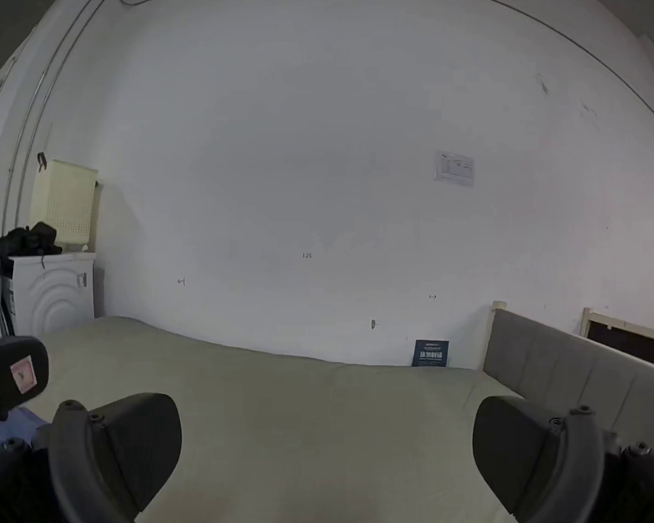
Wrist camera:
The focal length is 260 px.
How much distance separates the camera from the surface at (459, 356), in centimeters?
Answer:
Around 115.3 centimeters.
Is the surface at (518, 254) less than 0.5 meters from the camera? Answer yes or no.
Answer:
No
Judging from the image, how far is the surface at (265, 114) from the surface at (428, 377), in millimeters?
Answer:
Somewhere around 1439 millimeters.
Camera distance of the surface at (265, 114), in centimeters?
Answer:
The camera is 116.3 centimeters from the surface at (265, 114).
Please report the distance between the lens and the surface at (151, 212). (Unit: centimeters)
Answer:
Estimated at 120.2 centimeters.
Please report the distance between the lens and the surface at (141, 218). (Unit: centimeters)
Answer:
Close to 120.6 centimeters.
